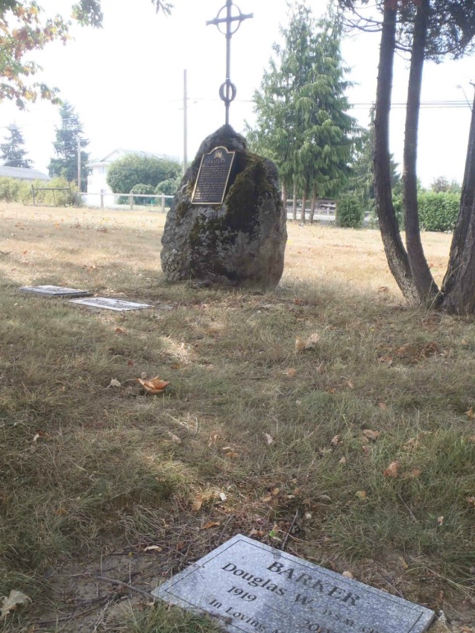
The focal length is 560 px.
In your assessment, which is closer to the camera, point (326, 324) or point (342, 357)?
point (342, 357)

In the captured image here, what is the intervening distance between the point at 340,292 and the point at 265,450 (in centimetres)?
470

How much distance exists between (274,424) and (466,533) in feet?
4.32

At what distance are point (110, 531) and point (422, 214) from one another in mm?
29219

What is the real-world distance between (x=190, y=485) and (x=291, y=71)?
92.9 ft

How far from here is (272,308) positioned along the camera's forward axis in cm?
633

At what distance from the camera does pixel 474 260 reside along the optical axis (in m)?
6.20

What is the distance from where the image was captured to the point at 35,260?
9249 mm

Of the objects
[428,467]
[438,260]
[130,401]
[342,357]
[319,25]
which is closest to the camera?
[428,467]

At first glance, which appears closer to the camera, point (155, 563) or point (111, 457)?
point (155, 563)

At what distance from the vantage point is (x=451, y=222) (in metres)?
28.2

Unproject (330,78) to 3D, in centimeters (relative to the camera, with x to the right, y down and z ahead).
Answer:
(448, -1141, 2726)

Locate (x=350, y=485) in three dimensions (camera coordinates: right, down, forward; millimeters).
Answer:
(561, 837, 2738)

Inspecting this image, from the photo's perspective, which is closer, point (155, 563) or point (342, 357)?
point (155, 563)

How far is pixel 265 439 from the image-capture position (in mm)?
3220

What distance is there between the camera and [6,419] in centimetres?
311

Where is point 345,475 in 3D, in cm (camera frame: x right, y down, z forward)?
(55, 81, 282)

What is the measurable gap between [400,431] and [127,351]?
2388 millimetres

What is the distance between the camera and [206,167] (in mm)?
7743

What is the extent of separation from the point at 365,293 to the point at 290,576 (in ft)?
19.0

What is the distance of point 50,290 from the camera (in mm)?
6920

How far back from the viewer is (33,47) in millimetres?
15152

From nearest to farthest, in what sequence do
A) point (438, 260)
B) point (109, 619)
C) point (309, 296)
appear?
1. point (109, 619)
2. point (309, 296)
3. point (438, 260)
